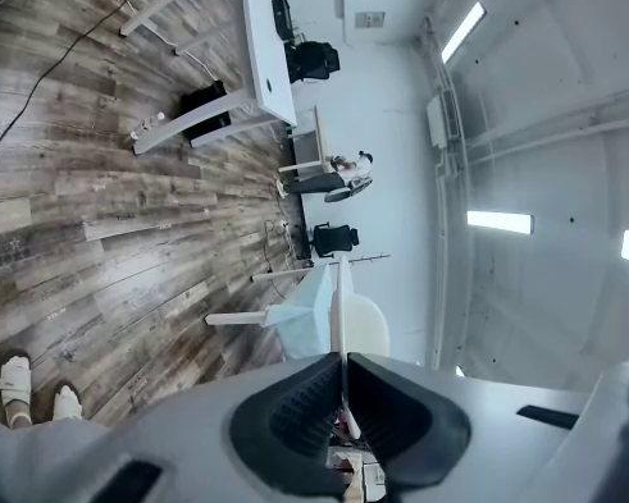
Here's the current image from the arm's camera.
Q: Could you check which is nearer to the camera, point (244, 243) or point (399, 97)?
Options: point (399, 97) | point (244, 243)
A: point (244, 243)
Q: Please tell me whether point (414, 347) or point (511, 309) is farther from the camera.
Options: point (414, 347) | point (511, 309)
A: point (414, 347)
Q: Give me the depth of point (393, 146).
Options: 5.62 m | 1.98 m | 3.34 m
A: 3.34 m
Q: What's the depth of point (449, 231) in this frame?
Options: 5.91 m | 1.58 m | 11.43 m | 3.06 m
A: 3.06 m
